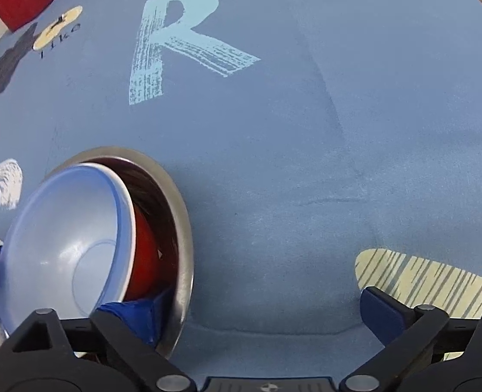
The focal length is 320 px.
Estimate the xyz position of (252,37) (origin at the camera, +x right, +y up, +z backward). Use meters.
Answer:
(0.008, 0.137, -0.255)

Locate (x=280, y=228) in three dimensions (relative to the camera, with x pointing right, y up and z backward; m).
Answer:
(0.022, -0.018, -0.177)

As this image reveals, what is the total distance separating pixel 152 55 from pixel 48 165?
142mm

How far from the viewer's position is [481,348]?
55mm

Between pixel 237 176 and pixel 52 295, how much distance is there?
129mm

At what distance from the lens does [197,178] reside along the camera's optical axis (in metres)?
0.207

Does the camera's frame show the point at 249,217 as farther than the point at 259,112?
No

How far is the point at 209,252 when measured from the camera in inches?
7.21

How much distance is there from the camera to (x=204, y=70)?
0.252 m

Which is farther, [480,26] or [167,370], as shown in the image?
[480,26]

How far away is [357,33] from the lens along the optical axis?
228mm

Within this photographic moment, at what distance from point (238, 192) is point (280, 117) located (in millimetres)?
60

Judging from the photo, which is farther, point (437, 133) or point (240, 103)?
point (240, 103)

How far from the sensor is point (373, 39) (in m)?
0.221

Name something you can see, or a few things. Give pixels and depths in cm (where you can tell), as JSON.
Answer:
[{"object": "red bowl", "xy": [145, 257]}, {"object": "light blue bowl", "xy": [63, 240], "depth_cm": 15.4}, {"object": "steel bowl", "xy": [180, 232], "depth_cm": 14.1}]

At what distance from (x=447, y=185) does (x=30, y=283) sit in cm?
24.4

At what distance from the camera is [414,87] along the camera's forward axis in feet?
0.632

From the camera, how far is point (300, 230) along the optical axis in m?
0.174
